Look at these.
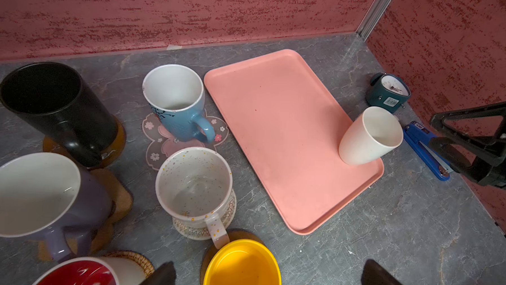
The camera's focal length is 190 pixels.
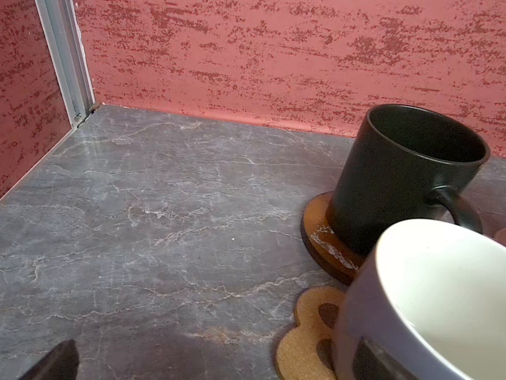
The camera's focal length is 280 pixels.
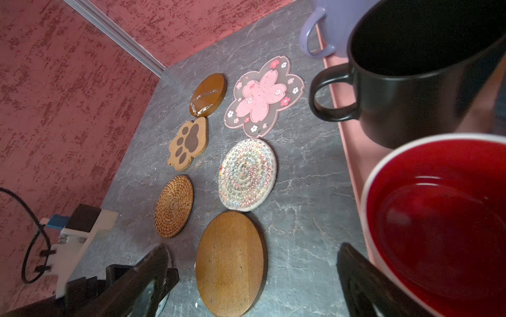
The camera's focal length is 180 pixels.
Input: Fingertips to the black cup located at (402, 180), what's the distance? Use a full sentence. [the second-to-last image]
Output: The Euclidean distance from the gripper fingertips to the black cup located at (402, 180) is 0.171 m.
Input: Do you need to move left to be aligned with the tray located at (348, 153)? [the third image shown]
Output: no
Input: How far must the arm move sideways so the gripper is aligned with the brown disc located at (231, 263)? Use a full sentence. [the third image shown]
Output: The lateral move that lines the hand up with the brown disc located at (231, 263) is 0.021 m left.
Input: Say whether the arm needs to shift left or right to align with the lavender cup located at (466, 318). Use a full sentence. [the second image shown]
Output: With the gripper as reference, the lavender cup located at (466, 318) sits to the right.
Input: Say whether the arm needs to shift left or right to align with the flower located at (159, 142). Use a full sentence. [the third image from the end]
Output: For alignment with the flower located at (159, 142), the direction of travel is left.
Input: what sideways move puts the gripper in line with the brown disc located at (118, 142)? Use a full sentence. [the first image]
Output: Measured left/right from the fingertips, the brown disc located at (118, 142) sits 0.253 m left.
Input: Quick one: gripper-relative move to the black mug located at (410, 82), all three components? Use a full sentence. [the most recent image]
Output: The three-part move needed to put the fingertips on the black mug located at (410, 82) is 0.096 m right, 0.075 m up and 0.048 m forward.
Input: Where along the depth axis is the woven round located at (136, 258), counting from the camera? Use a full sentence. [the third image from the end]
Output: The distance from the camera to the woven round located at (136, 258) comes out to 0.273 m.
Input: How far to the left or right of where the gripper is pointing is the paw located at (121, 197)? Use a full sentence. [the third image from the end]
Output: For the fingers to line up with the paw located at (121, 197), the hand should shift 0.227 m left.
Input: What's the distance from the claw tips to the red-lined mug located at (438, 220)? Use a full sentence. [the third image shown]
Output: The distance from the fingertips to the red-lined mug located at (438, 220) is 0.149 m.
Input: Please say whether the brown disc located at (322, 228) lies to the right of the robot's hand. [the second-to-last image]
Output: yes
